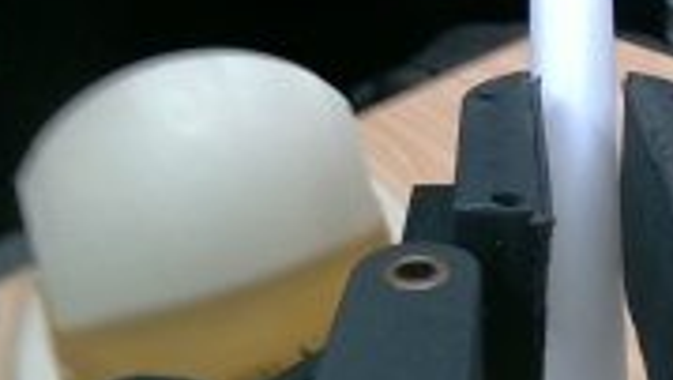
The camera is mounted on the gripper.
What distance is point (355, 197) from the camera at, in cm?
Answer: Around 24.4 cm.
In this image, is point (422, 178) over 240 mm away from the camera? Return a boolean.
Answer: True
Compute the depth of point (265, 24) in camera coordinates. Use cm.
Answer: Point (265, 24) sits about 154.8 cm away.
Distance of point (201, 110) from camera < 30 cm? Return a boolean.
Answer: True
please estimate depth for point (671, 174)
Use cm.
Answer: 7.3 cm, roughly.
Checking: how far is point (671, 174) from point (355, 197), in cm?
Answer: Straight line: 17.3 cm.
